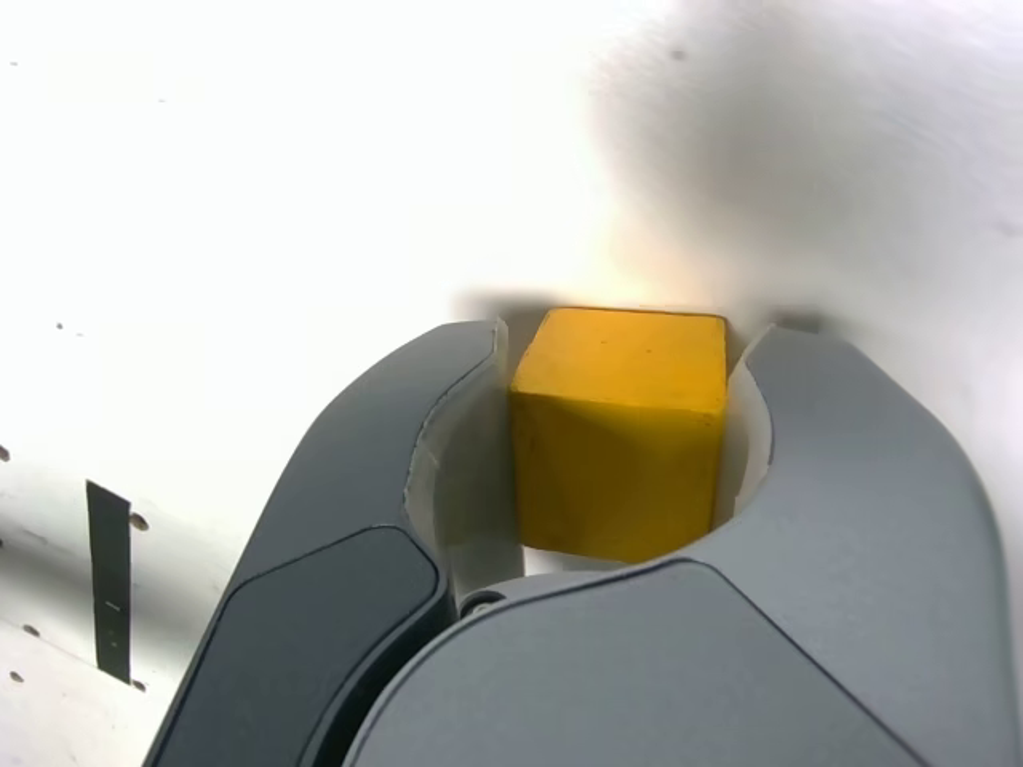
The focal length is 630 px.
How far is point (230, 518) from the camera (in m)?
0.231
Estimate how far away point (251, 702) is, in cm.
5.9
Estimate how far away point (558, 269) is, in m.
0.147
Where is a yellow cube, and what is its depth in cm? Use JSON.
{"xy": [619, 454], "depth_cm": 11.6}
